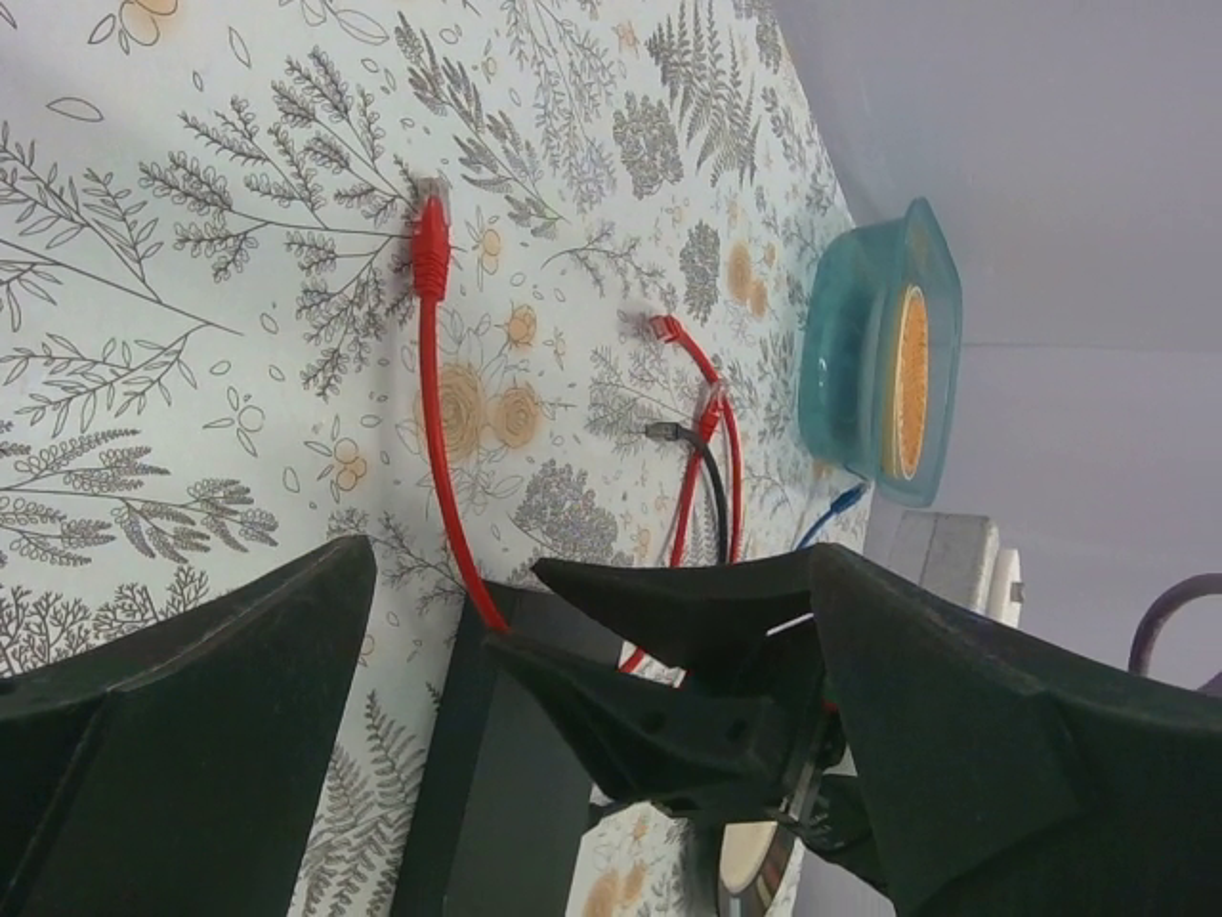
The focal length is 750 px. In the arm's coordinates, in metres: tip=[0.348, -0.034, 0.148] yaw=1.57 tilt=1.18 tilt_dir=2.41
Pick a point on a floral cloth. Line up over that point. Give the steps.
Floral cloth: pixel (214, 161)
Where the gripper would land: (212, 496)
Offset right in the picture ≈ 0.004 m
Offset up in the picture ≈ 0.095 m
Picture right, in the arm's axes = (cos(yaw), sin(yaw)) = (cos(1.57), sin(1.57)) = (0.001, 1.000)
Picture up, in the arm's axes = (-sin(yaw), cos(yaw)) = (-1.000, 0.001)
Move = offset right · picture right + offset up · picture up = 0.004 · (0.001, 1.000) + 0.095 · (-1.000, 0.001) = (-0.095, 0.004) m
Target = tip + move = (0.348, -0.034) + (-0.095, 0.004) = (0.253, -0.030) m
Length of the move = √((-0.095)² + 0.004²) = 0.095 m
Already lined up (within 0.02 m)? 0.095 ≥ 0.02, so no
